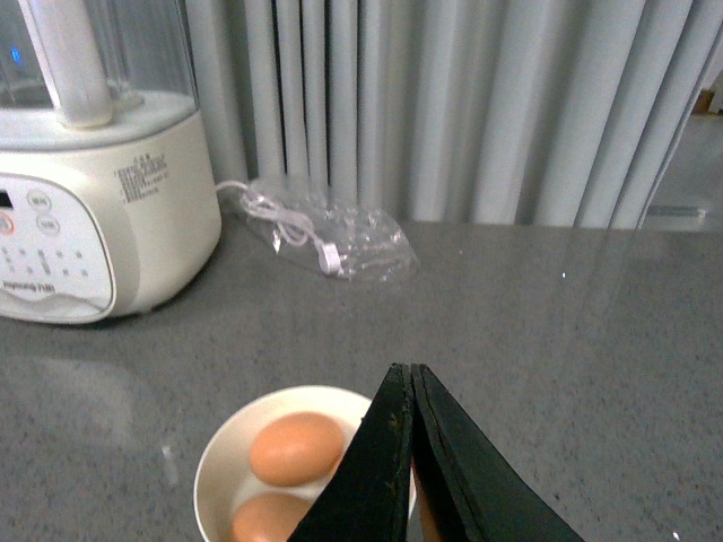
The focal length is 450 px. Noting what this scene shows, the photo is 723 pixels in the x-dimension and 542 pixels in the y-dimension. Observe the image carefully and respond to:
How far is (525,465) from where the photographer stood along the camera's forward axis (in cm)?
30.0

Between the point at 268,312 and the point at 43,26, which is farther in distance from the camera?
the point at 268,312

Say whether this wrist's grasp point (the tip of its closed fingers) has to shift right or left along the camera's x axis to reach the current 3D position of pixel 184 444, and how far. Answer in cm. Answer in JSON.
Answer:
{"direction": "left", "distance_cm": 13.1}

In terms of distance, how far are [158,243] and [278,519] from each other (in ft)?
0.867

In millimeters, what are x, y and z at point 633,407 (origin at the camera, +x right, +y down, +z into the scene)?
(210, 101, 346)

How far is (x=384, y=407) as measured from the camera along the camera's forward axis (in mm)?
82

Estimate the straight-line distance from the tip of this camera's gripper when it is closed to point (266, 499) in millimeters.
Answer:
173

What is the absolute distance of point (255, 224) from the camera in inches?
23.03

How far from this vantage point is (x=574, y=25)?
1.726 ft

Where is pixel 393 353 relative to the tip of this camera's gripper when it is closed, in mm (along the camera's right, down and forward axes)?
(20, 45, 295)

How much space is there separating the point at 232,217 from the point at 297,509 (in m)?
0.475

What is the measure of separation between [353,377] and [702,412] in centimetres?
27.1

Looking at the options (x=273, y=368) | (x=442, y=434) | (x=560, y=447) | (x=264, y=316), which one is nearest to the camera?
(x=442, y=434)

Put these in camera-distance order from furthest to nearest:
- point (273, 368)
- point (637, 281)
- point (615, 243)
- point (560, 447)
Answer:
point (615, 243) > point (637, 281) > point (273, 368) > point (560, 447)

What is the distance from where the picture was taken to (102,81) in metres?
0.334

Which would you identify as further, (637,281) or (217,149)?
(217,149)

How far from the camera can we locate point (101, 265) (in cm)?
35.7

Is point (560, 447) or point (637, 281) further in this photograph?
point (637, 281)

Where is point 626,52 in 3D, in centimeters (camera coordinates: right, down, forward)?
(29.9, -25.4, 50.4)

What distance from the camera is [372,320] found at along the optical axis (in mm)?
437

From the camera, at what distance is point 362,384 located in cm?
36.3

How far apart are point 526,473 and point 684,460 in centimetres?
11.3

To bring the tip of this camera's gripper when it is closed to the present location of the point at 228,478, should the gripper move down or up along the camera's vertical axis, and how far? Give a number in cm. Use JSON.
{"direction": "down", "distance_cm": 9.4}

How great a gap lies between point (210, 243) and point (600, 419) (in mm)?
401

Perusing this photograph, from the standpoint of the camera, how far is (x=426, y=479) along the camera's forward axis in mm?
72

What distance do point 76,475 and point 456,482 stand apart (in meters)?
0.315

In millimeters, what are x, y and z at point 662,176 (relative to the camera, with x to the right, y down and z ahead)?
(398, -133, 591)
